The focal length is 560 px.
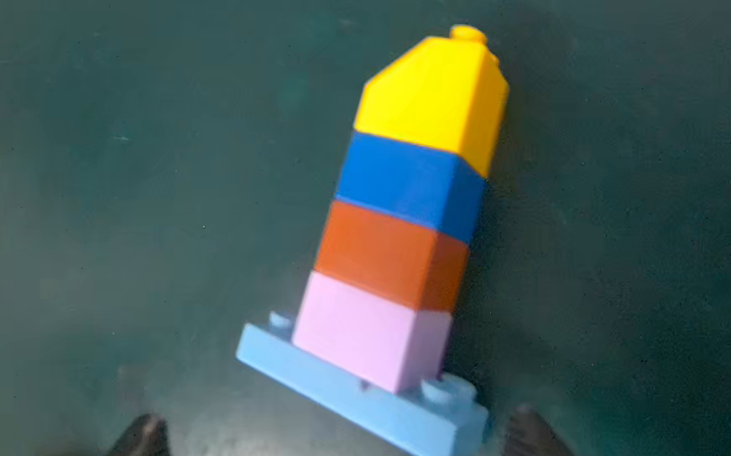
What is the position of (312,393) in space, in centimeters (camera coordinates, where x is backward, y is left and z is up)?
(-15.2, 1.4, -3.8)

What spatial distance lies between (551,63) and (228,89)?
0.120 m

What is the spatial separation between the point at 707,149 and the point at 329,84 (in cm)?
11.4

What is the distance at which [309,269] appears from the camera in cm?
19.2

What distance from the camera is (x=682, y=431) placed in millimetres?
149

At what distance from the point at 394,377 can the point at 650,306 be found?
0.221 ft

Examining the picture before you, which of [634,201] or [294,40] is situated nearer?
[634,201]

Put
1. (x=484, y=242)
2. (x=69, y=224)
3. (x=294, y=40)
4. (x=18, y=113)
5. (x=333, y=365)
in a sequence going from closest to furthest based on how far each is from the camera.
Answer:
(x=333, y=365) → (x=484, y=242) → (x=294, y=40) → (x=69, y=224) → (x=18, y=113)

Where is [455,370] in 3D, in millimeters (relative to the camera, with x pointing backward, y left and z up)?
(-170, -24, -36)

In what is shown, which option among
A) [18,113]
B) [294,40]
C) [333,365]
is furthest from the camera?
[18,113]

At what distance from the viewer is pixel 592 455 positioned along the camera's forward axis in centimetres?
15.5

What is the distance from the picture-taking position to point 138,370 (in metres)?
0.213

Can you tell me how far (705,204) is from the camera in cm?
15.2

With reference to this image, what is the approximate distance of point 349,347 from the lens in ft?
0.492

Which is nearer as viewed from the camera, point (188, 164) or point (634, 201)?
point (634, 201)

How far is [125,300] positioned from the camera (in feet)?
0.723

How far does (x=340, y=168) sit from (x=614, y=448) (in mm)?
105

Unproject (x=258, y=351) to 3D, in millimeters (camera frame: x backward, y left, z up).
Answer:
(-160, 30, -31)

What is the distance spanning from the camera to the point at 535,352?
163 mm

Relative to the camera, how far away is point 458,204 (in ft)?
0.508

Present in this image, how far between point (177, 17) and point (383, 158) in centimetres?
13.8

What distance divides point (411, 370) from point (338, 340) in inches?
0.76

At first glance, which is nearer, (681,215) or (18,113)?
(681,215)
